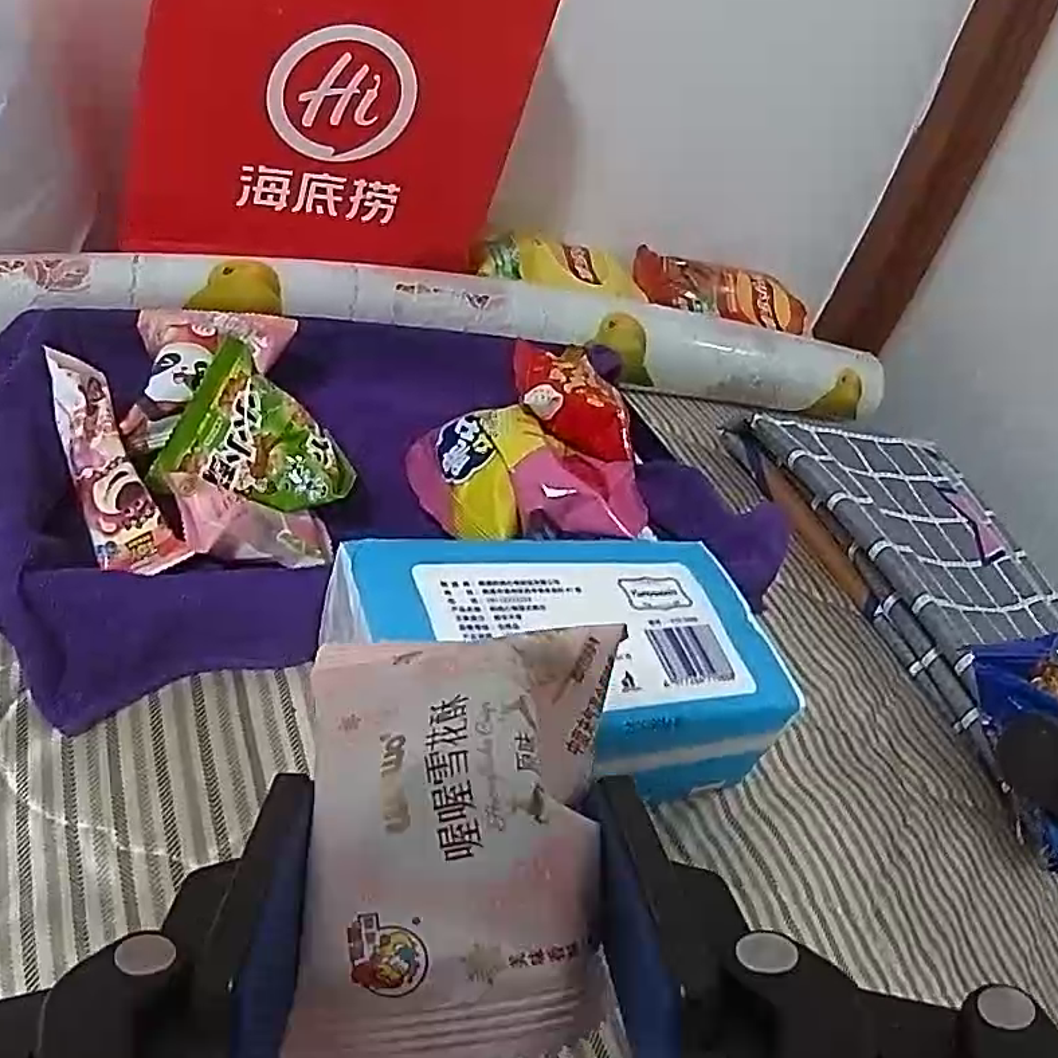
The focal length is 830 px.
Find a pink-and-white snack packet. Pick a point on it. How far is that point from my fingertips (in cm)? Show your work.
Where the fingertips would meet: at (447, 803), depth ≈ 13.1 cm
Pink-and-white snack packet: at (454, 863), depth ≈ 9.9 cm
Ahead = object depth − fingertip depth = 9.9 − 13.1 = -3.2 cm
Right of the fingertips ≈ 0.1 cm
Down from the fingertips ≈ 0.0 cm
Distance = √(ahead² + right² + down²) = √((-3.2)² + 0.1² + 0.0²) = 3.2 cm
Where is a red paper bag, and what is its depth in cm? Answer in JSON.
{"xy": [334, 75], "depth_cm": 38.9}
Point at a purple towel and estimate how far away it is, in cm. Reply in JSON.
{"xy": [97, 639], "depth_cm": 25.8}
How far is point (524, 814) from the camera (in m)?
0.102
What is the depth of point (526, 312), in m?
0.487
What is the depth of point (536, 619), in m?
0.267
